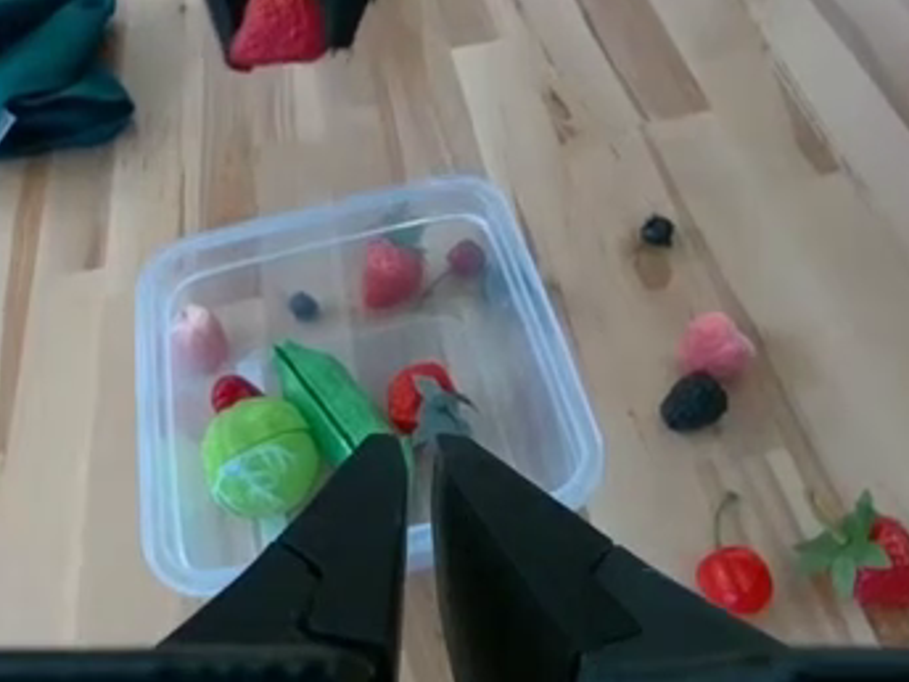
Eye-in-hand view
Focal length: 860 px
### Measured directly from the gripper's fingertips, is the red toy strawberry at (865, 556) at most 70 cm away?
Yes.

### Taking the small dark berry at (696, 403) as the reference point, is the red toy strawberry at (865, 556) to the right or to the left in the picture?
right

### To be placed on the red toy strawberry at (865, 556), does the small dark berry have to go down or up in the frame?
down

